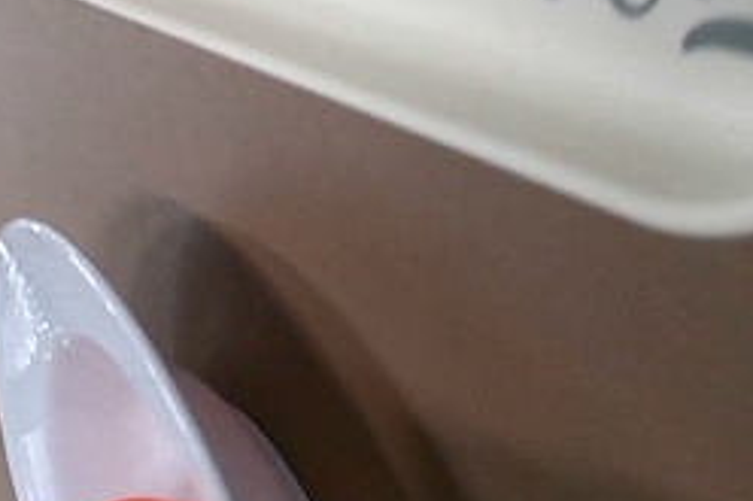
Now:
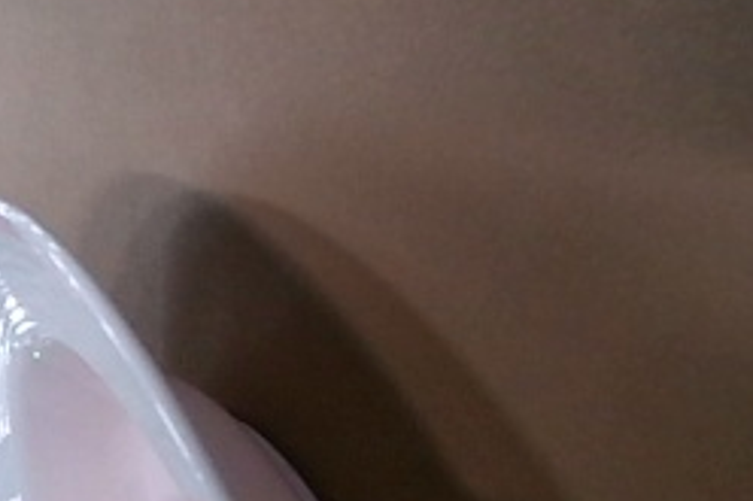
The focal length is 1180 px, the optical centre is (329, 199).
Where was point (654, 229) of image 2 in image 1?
[503, 322]
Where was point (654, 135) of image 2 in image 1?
[503, 259]
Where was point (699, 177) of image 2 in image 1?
[529, 294]
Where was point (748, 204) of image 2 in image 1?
[557, 318]
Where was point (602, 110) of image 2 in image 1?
[473, 235]
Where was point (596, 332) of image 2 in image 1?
[470, 385]
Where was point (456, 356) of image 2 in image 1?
[380, 386]
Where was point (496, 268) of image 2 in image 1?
[406, 328]
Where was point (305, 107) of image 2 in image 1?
[277, 183]
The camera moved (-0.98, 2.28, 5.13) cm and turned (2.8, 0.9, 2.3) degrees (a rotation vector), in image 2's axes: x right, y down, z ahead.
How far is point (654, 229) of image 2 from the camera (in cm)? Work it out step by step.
In image 1: (503, 322)
Lens distortion: small
Corrected for the turn = (503, 322) rotated by (-2.8, -0.9, -2.3) degrees = (491, 374)
Disparity in x = 491 − 654 = -163 px
Pixels from centre = 491 − 329 = 162 px
Depth = (focal length × move right − pixels from centre × move ahead) / disparity = (1180 × (-0.98) − 162 × 5.13) / (-163) = (-1156.4 − 831.06) / (-163) = -1987.46 / (-163) = 12.2 cm
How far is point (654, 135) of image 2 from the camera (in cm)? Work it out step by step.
In image 1: (503, 259)
Lens distortion: small
Corrected for the turn = (503, 259) rotated by (-2.8, -0.9, -2.3) degrees = (488, 310)
Disparity in y = 310 − 135 = 175 px
Pixels from centre = 310 − 199 = 111 px
Depth = (focal length × move down − pixels from centre × move ahead) / disparity = (1180 × 2.28 − 111 × 5.13) / 175 = (2690.4 − 569.43) / 175 = 2120.97 / 175 = 12.1 cm
